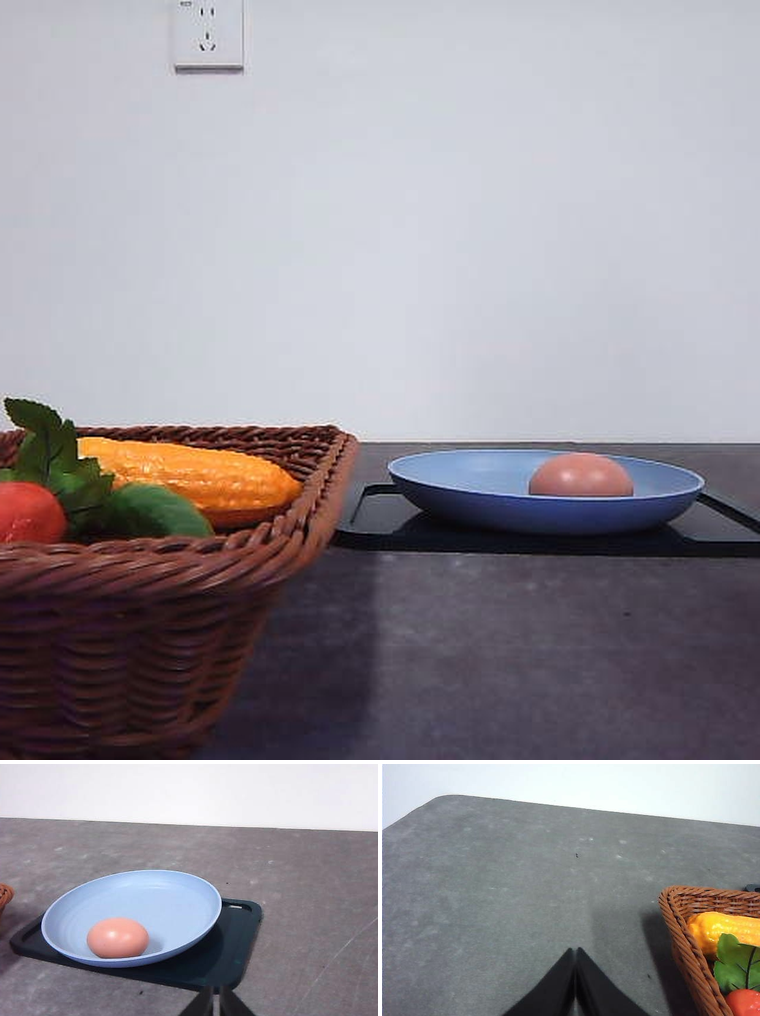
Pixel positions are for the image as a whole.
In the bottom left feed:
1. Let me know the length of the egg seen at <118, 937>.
6 centimeters.
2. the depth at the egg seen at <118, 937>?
29 centimeters.
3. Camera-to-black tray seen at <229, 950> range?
33 centimeters.
